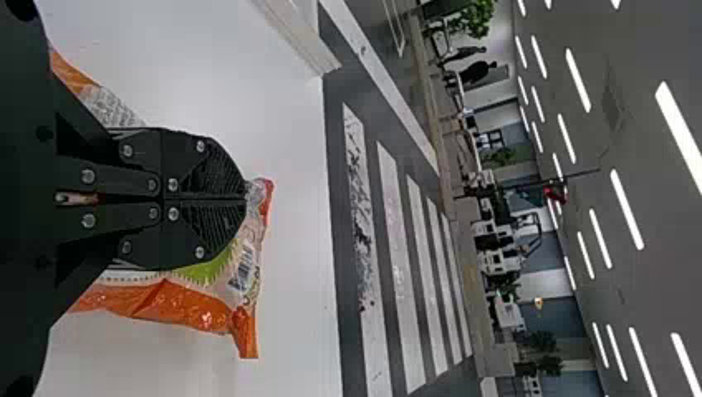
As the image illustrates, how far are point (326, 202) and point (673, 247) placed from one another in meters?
5.290

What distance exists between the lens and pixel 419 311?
3.575 m

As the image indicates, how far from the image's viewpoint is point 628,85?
4350 millimetres

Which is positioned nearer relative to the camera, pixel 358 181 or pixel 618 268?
pixel 358 181

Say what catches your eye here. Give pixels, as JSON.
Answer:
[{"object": "orange bag", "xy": [191, 306]}]

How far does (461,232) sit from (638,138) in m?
3.229

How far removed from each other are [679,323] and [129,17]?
248.97 inches

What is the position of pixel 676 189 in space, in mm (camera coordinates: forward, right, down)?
(3808, 3414, -81)

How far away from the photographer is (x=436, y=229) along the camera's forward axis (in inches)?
209.16

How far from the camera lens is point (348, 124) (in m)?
2.947

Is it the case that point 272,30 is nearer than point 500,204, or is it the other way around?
point 272,30

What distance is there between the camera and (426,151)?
6024 mm

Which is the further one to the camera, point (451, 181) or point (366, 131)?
point (451, 181)

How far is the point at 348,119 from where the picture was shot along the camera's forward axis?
9.760 feet

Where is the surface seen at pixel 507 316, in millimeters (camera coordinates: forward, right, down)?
(8187, 3448, 2747)

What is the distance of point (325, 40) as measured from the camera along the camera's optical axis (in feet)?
9.558

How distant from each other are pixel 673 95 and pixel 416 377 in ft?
11.729

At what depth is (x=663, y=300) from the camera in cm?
493.9
